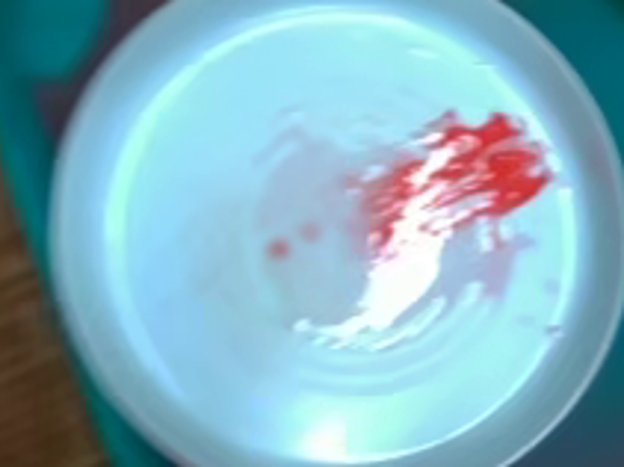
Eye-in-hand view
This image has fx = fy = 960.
From the camera, how far is the point at (235, 149) in m? Leave out the unit. -> 0.337
Is the point at (619, 211) less than 0.53 m away from where the picture was taken? Return a boolean. -> True
Give me the depth of the point at (598, 279). (in m) Leave out the unit. -> 0.328
